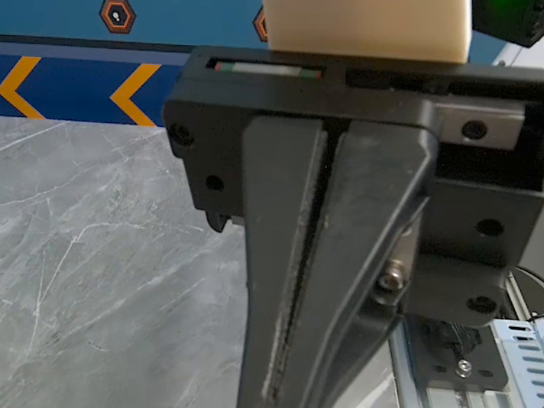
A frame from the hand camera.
Q1. What is the distance between the camera and the spot at <56, 50> in cm?
A1. 69.0

Q2. Give me the depth of the spot at <42, 8>. Report lengths in cm.
A2. 66.3

Q3. Say whether the spot at <299, 215> sits closer to the lens than the spot at <56, 376> does.
A3. yes

Q4. How far are the spot at <42, 8> and the spot at <299, 215> from each other in cm?
A4. 66.6

Q5. How far back from the lens is the spot at <310, 302> in cm?
A5. 10.9

Q6. Camera-to-spot at <421, 187> range in cm?
A6. 12.0

Q7. Kindly provide the distance between the spot at <477, 83> and the spot at <310, 302>. Report lengths in cm.
A7. 6.5

